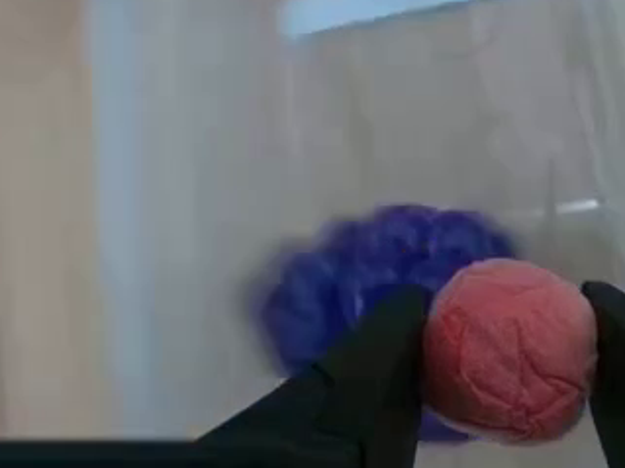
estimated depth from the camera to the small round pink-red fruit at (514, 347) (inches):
3.4
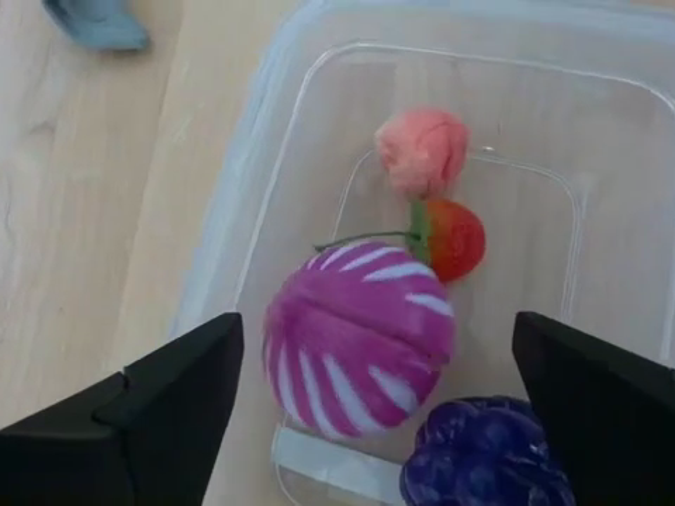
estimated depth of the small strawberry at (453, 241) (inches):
5.4
